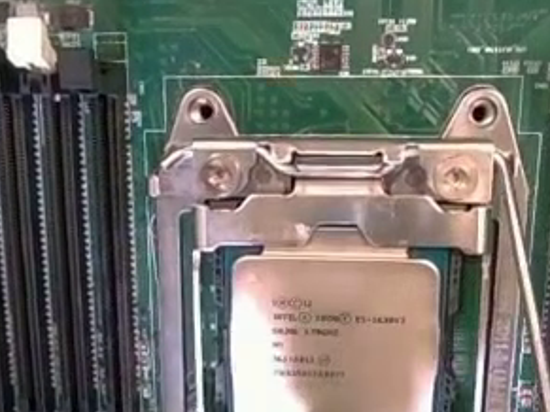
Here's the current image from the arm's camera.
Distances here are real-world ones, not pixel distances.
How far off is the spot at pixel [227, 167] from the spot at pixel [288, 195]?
A string stretched from the spot at pixel [288, 195] to the spot at pixel [227, 167] would measure 1.3 cm.
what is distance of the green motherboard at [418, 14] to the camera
The z-distance from the camera to the green motherboard at [418, 14] is 15.1 cm.
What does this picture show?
It shows a close-up of a green circuit board with an Intel Xeon processor held in a metal socket frame, next to a row of dark memory slots on the left.
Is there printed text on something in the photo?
Yes, there is printed text in view.
